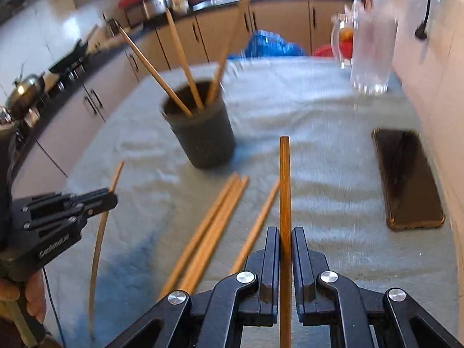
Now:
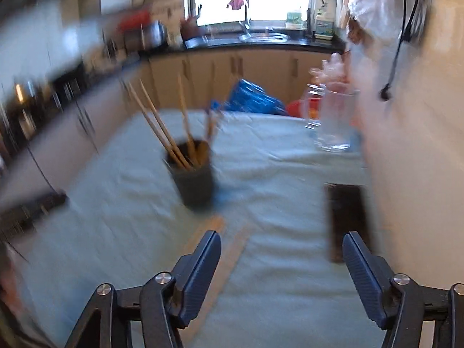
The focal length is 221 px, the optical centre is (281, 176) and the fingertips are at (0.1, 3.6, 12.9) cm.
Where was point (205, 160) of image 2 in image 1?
[212, 102]
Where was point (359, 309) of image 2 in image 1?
[426, 293]
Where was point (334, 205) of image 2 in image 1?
[382, 154]
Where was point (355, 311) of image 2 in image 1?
[420, 296]
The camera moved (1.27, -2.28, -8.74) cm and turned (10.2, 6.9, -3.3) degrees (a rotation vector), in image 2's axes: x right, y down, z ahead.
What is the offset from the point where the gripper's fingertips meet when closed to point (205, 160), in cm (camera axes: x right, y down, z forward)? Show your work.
Match in image 1: (212, 102)
Lens distortion: too large to triangulate
Depth ≈ 32.0 cm
Right of the camera ≈ -11.4 cm
Down from the camera ≈ -2.4 cm
Offset = (right, down, depth) - fingertips = (-11.4, -2.4, 32.0) - (0.1, 3.6, 12.9) = (-11.5, -6.0, 19.1) cm
Between the fingers? no
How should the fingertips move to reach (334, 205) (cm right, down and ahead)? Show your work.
Match in image 1: (382, 154)
Lens distortion: too large to triangulate
Depth ≈ 38.2 cm
Right of the camera ≈ 9.5 cm
Down from the camera ≈ 5.1 cm
Offset = (right, down, depth) - fingertips = (9.5, 5.1, 38.2) - (0.1, 3.6, 12.9) = (9.4, 1.5, 25.3) cm
Between the fingers? no
